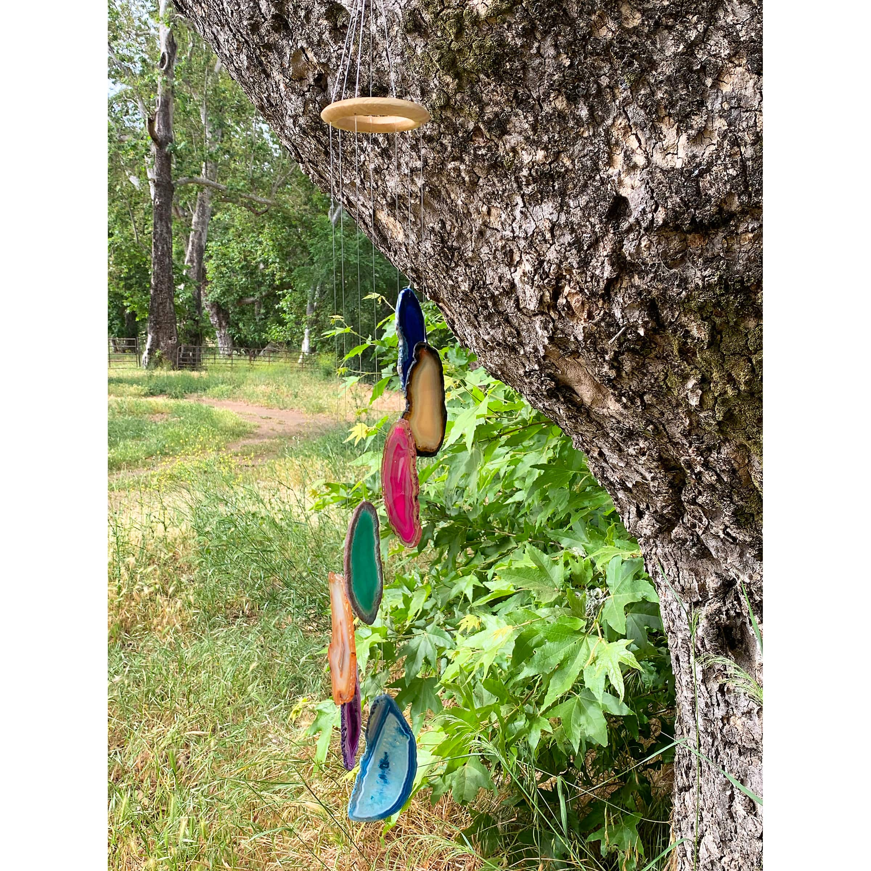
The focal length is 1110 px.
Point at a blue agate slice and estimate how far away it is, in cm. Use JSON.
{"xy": [384, 764], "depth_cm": 80.6}
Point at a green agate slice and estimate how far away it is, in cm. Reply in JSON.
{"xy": [363, 563], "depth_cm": 78.8}
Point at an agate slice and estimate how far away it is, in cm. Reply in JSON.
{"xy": [342, 643], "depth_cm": 77.2}
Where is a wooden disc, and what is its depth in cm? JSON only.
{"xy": [375, 115], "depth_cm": 68.0}
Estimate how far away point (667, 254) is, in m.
0.735
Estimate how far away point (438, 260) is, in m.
0.822
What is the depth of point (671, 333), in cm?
75.7
